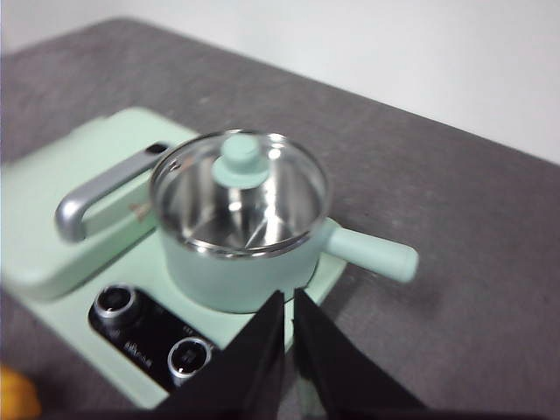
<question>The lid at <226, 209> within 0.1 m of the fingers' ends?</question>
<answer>no</answer>
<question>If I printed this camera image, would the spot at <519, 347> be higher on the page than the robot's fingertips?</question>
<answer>no</answer>
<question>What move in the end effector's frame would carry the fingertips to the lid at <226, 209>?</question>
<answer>left by 0.060 m, down by 0.069 m, forward by 0.259 m</answer>
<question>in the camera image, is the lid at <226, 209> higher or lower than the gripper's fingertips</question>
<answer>higher</answer>
